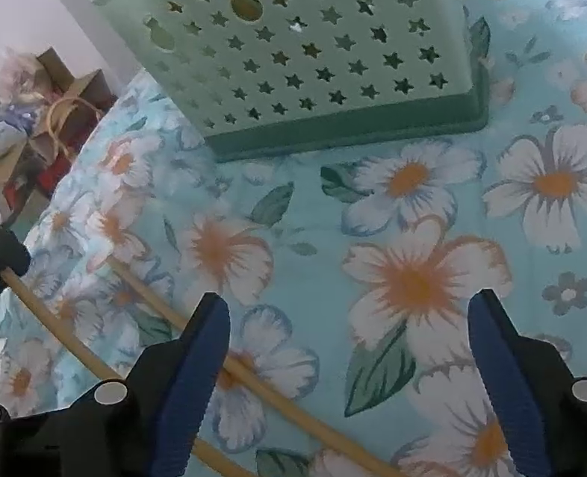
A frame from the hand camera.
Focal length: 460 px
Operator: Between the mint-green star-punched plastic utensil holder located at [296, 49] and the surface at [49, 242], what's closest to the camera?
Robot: The mint-green star-punched plastic utensil holder located at [296, 49].
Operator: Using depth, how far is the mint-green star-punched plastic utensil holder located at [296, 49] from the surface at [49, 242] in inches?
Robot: It's about 9.1 inches.
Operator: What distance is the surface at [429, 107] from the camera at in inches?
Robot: The depth is 8.0 inches.
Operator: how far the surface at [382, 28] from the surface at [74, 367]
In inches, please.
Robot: ~9.2 inches
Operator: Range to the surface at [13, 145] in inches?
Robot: 47.5 inches or so.
